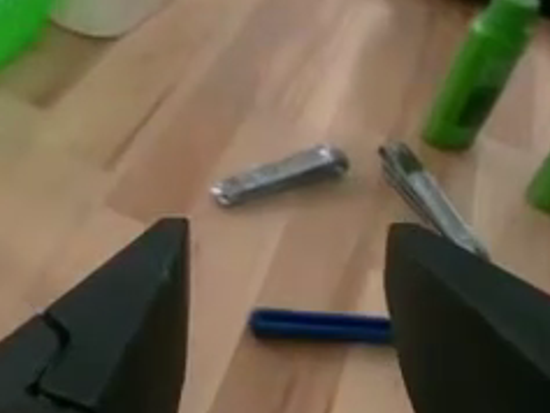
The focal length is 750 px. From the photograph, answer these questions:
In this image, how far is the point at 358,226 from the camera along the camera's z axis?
0.379 metres

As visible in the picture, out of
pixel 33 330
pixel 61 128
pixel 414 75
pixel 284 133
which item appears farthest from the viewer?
pixel 414 75

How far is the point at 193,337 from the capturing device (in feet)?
1.009

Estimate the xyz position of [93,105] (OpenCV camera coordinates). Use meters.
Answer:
(-0.097, -0.054, 0.392)

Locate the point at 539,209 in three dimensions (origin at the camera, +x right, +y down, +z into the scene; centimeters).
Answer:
(14.6, 0.1, 42.9)

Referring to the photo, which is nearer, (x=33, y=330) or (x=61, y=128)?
(x=33, y=330)

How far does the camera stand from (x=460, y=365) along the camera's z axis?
84 mm

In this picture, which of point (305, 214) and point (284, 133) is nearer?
point (305, 214)

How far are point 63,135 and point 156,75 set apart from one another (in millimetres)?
78

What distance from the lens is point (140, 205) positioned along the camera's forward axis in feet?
1.149

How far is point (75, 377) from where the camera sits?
6.4 cm

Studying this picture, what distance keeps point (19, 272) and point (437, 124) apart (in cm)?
25.1

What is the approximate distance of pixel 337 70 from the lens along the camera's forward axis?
1.573ft

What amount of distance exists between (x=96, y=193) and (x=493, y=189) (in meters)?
0.222

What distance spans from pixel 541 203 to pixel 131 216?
0.228 meters

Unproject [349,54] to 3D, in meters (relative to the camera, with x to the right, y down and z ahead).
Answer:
(0.049, -0.101, 0.497)

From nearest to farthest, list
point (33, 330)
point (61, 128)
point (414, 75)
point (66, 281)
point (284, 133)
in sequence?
point (33, 330)
point (66, 281)
point (61, 128)
point (284, 133)
point (414, 75)

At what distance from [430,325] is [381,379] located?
0.234 metres

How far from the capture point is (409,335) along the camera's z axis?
0.098 meters

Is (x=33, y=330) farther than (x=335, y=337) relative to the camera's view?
No

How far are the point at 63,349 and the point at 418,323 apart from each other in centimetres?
4.6

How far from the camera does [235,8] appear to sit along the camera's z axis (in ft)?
1.649

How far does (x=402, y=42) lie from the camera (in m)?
0.527
